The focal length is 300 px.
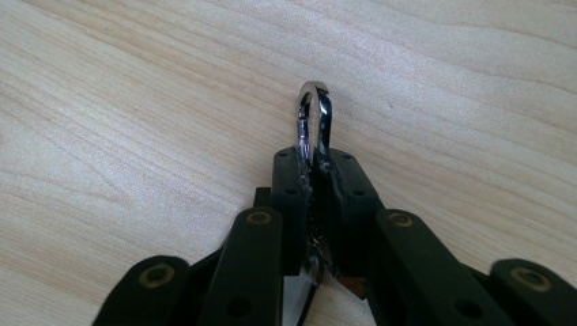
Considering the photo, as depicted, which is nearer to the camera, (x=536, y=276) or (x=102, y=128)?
(x=536, y=276)

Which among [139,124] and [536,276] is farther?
[139,124]

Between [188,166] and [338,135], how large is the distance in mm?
57

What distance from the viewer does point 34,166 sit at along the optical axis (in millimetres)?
107

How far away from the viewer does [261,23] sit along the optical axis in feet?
0.349

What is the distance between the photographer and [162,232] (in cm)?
11.2

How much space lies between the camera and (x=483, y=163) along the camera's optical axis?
0.114 m

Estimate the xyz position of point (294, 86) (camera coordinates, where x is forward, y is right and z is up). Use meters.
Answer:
(0.109, 0.002, 0.028)

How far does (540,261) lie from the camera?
11.9 centimetres

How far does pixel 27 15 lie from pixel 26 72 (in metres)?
0.020

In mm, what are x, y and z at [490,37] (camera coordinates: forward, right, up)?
(110, 76, 47)

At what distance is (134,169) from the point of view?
0.109 metres

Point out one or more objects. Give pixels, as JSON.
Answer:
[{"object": "shiny metal ring", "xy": [315, 109]}]

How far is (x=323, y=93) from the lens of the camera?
0.077 metres

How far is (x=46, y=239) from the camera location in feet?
0.361

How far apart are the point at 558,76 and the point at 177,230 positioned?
0.514 feet

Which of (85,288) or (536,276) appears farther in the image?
(85,288)

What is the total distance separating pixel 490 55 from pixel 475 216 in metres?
0.062
